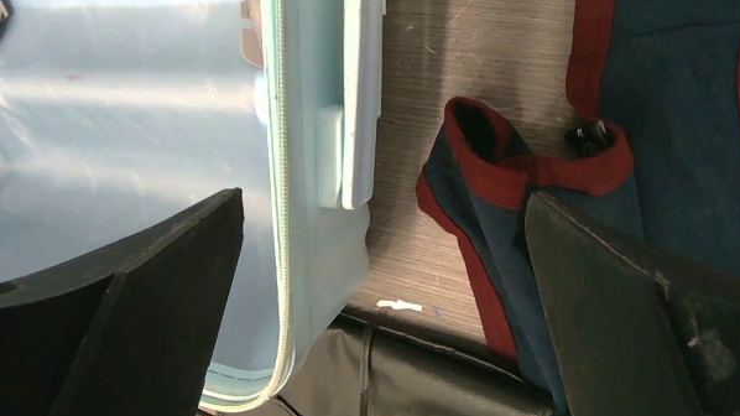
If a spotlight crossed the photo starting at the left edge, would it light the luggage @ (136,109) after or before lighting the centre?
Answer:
Before.
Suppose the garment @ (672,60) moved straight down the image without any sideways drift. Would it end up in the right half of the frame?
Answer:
Yes.
